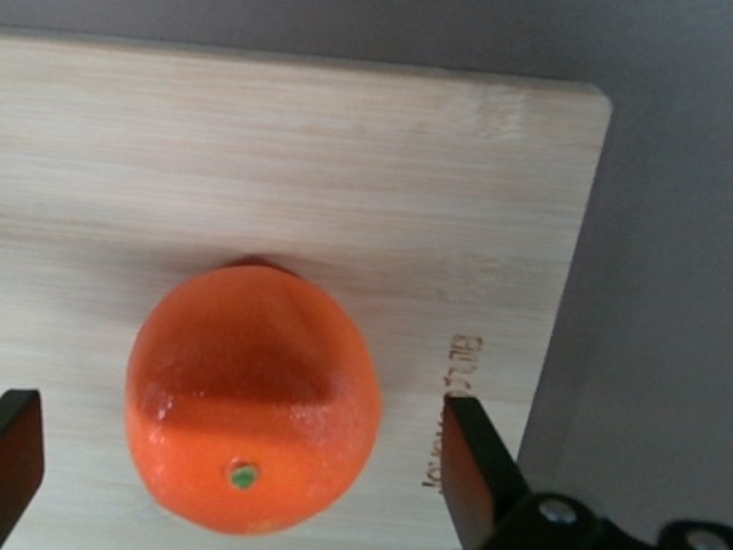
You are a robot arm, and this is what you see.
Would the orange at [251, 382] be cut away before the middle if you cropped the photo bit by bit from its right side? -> no
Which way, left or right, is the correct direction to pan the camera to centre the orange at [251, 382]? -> left
